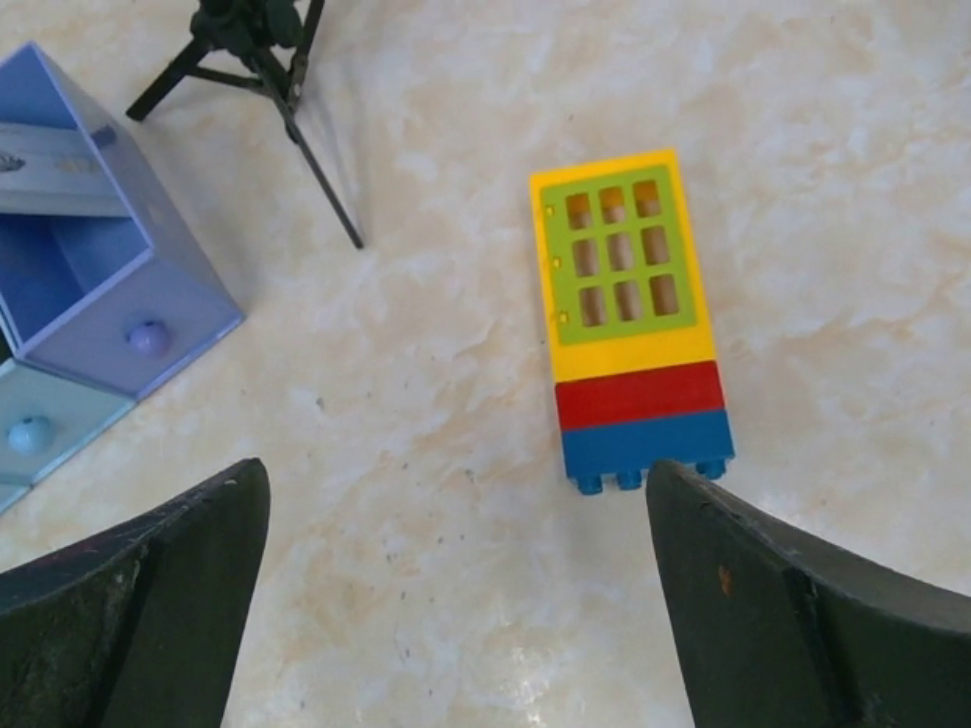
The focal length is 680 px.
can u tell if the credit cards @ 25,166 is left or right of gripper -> left
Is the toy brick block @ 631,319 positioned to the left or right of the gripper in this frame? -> right
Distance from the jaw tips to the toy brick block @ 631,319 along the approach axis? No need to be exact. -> about 116 mm
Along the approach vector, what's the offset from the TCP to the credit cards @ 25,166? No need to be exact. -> about 226 mm
